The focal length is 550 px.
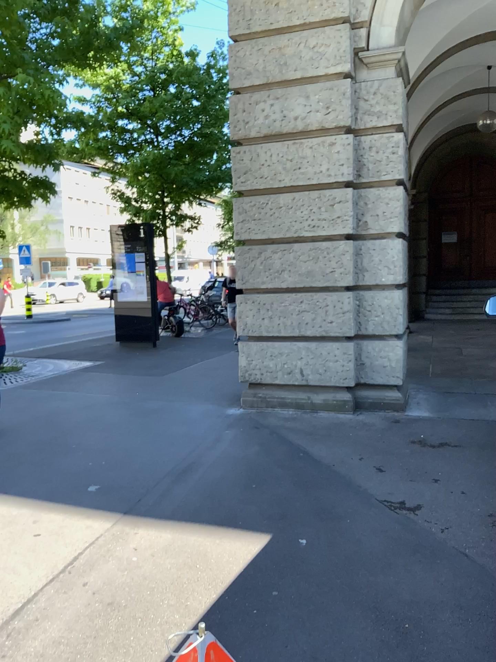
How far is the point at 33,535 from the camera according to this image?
3.09 meters

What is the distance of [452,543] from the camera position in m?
2.97

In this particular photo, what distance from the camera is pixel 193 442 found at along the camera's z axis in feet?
15.6

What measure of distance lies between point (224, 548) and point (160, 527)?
0.46 m

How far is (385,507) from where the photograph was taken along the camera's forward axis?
135 inches

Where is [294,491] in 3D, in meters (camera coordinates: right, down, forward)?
(0.30, 1.08, 3.69)

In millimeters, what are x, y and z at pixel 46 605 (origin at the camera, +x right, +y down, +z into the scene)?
(-877, 1194, 2398)

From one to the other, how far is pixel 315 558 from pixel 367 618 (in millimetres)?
514

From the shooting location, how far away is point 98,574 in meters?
2.67

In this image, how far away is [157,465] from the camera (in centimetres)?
421

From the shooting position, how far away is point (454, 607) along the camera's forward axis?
2.41m

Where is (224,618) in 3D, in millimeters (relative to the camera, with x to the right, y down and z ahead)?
(-102, 1217, 2334)

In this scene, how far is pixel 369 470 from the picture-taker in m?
4.06

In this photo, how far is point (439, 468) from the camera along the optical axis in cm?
406

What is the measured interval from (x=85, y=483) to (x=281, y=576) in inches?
70.3
